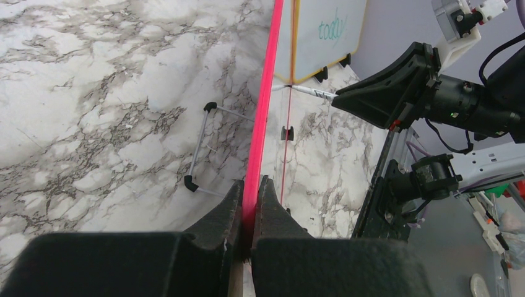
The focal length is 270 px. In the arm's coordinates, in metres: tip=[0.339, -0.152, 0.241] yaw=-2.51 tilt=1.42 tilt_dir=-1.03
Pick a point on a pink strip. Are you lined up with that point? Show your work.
Pink strip: at (263, 102)
Where the gripper would land if it went straight down: (158, 248)
Offset right in the image ≈ -0.012 m (as if seen from straight overhead; perspective puts the point's pixel right of the landing spot)
Offset up in the image ≈ 0.031 m
Image right, in the arm's axes = (cos(yaw), sin(yaw)) = (cos(-2.51), sin(-2.51)) = (-0.807, -0.590)
Image up, in the arm's axes = (-sin(yaw), cos(yaw)) = (0.590, -0.807)
Move = offset right * image right + offset up * image up = -0.012 * (-0.807, -0.590) + 0.031 * (0.590, -0.807) = (0.028, -0.018) m
New position = tip + move = (0.339, -0.152) + (0.028, -0.018) = (0.367, -0.170) m
Length of the move = sqrt(0.028^2 + (-0.018)^2) = 0.033 m
Lined up (within 0.02 m)? 0.033 >= 0.02, so no
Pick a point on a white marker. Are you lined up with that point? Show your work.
White marker: at (332, 95)
Where the gripper would land if it went straight down: (158, 248)
Offset right in the image ≈ 0.172 m
Offset up in the image ≈ 0.203 m
Image right, in the arm's axes = (cos(yaw), sin(yaw)) = (cos(-2.51), sin(-2.51)) = (-0.807, -0.590)
Image up, in the arm's axes = (-sin(yaw), cos(yaw)) = (0.590, -0.807)
Move = offset right * image right + offset up * image up = 0.172 * (-0.807, -0.590) + 0.203 * (0.590, -0.807) = (-0.019, -0.265) m
New position = tip + move = (0.339, -0.152) + (-0.019, -0.265) = (0.320, -0.417) m
Length of the move = sqrt((-0.019)^2 + (-0.265)^2) = 0.266 m
Lined up (within 0.02 m)? 0.266 >= 0.02, so no
